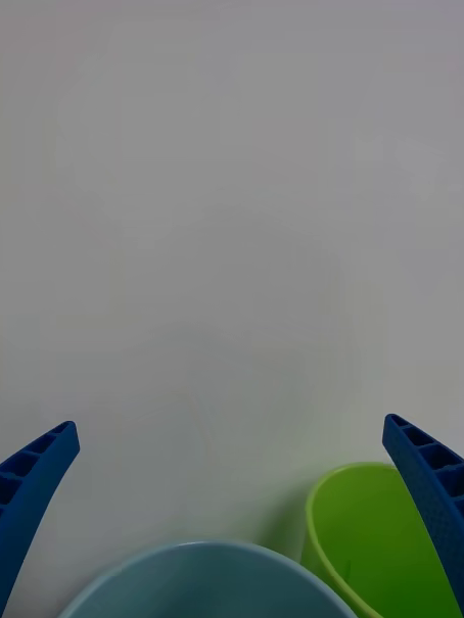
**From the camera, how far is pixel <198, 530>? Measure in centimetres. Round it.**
26 centimetres

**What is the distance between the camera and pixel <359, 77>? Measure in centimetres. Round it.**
27 centimetres

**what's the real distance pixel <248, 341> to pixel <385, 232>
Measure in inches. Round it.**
6 inches

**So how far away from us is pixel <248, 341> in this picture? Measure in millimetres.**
248 millimetres

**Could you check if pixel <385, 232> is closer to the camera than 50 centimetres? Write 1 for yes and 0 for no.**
1

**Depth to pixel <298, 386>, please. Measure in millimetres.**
285 millimetres

